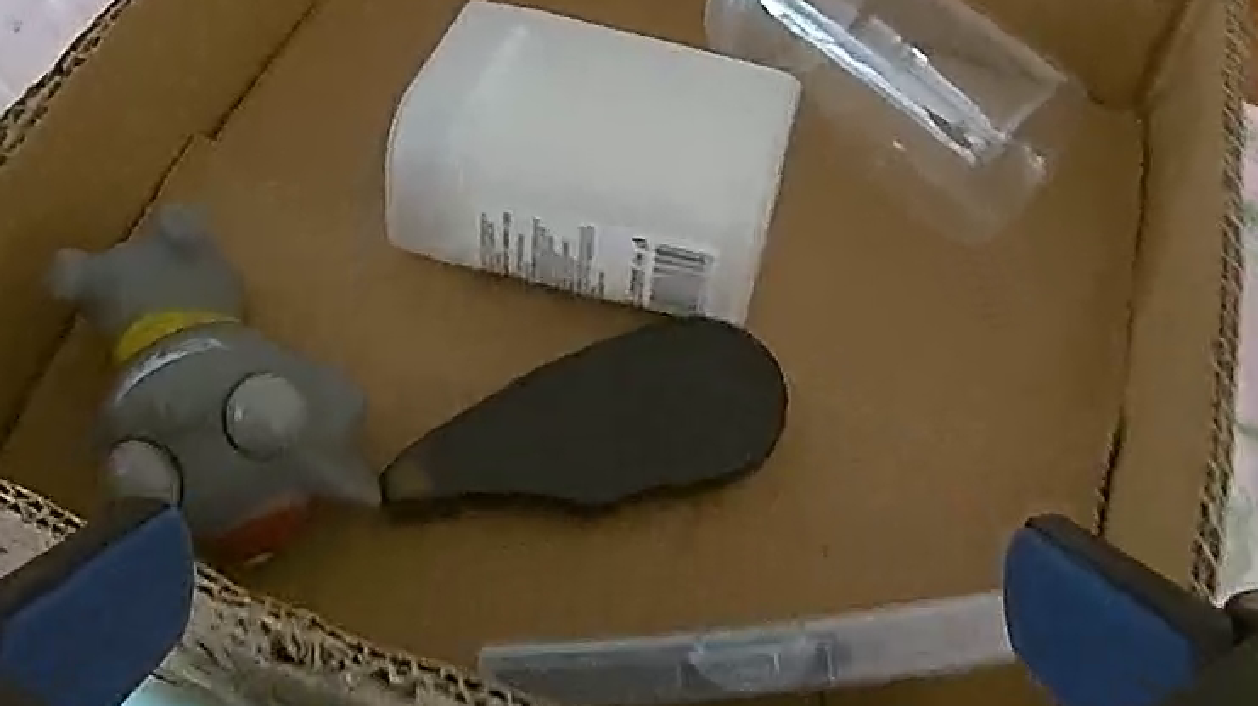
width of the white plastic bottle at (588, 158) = 84 mm
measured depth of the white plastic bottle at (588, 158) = 270 mm
